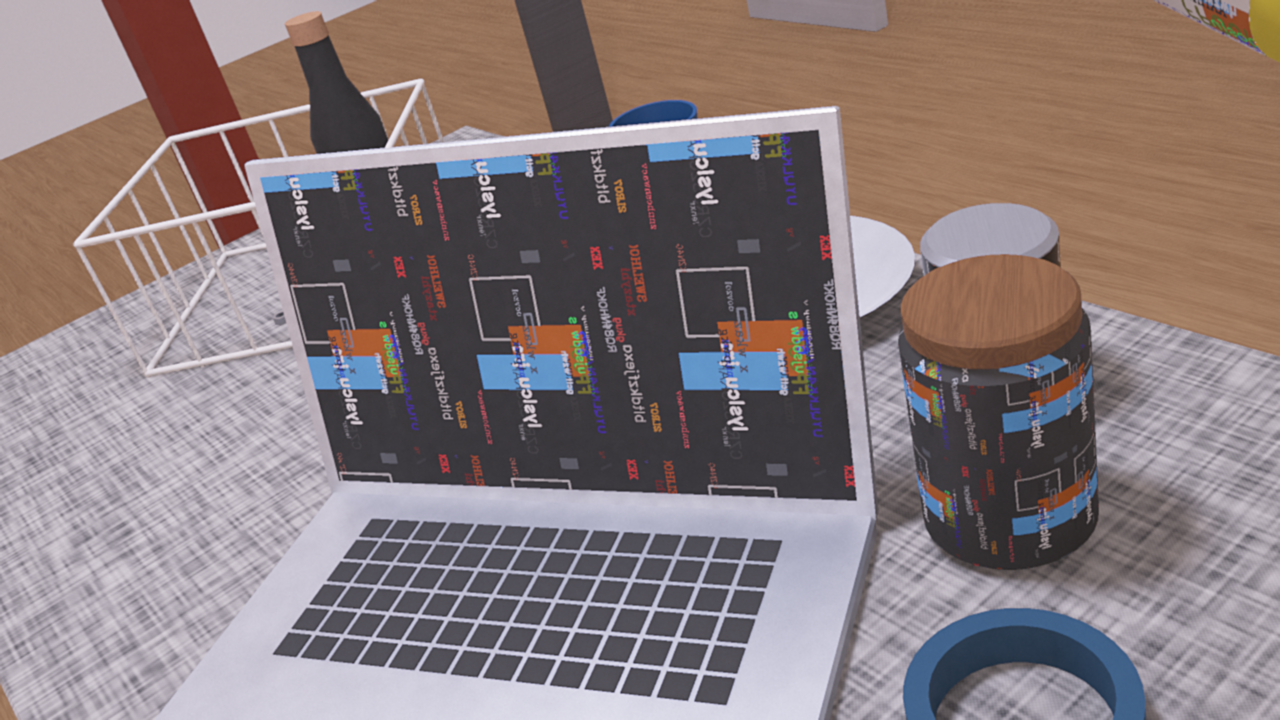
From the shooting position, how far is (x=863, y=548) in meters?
0.622

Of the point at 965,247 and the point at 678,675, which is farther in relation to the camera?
the point at 965,247

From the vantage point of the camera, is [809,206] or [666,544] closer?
[809,206]

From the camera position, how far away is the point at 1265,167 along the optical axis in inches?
89.09

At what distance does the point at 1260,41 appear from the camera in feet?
1.142

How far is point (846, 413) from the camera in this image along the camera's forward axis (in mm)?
624

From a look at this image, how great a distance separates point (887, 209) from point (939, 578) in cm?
194.9

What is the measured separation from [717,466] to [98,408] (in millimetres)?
582

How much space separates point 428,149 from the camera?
2.161 feet

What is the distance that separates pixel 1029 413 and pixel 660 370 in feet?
0.657

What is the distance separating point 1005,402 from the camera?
53.9 centimetres

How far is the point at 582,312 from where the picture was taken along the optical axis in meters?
0.660

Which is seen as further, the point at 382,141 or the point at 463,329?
the point at 382,141

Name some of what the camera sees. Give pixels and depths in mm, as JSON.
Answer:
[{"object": "laptop", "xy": [567, 430], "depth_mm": 693}]

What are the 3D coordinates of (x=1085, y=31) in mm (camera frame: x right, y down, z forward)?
(1117, -823, 3019)

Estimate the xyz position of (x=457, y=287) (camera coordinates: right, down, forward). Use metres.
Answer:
(-0.104, -0.041, 0.685)

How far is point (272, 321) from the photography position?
1045mm

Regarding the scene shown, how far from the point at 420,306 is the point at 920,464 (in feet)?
0.974
